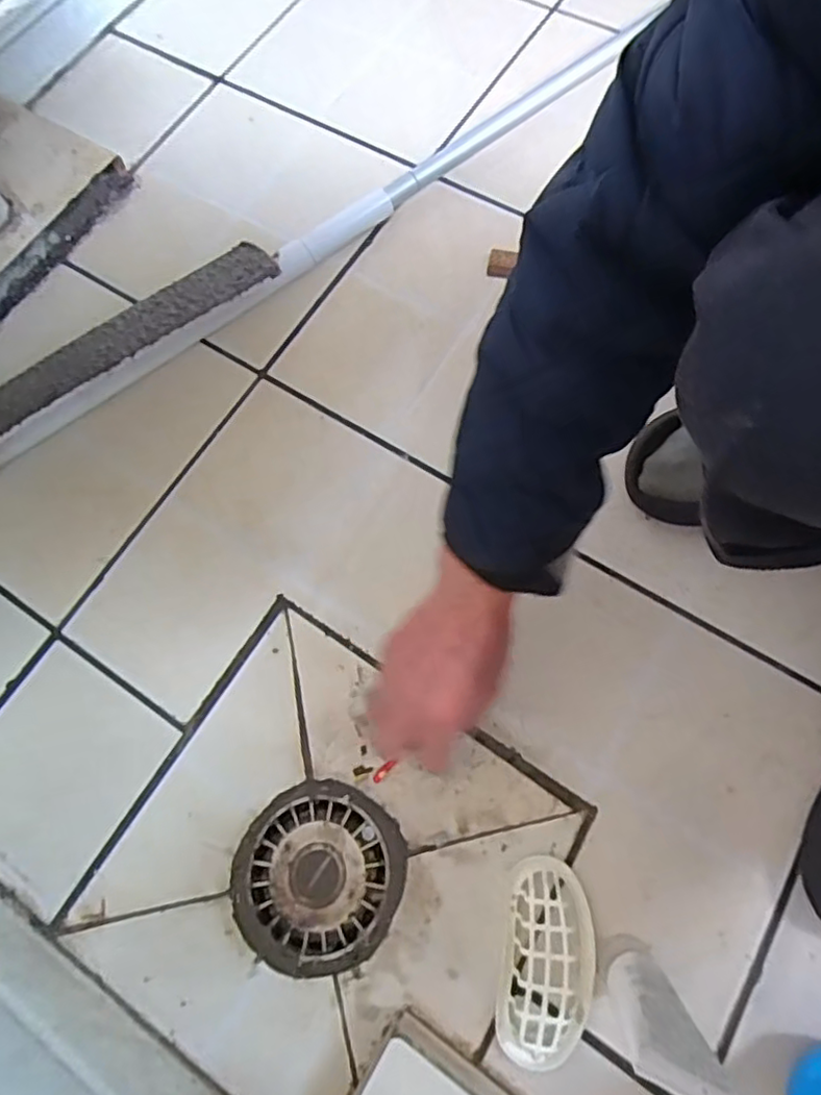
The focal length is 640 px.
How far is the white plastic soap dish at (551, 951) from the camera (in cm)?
45.0
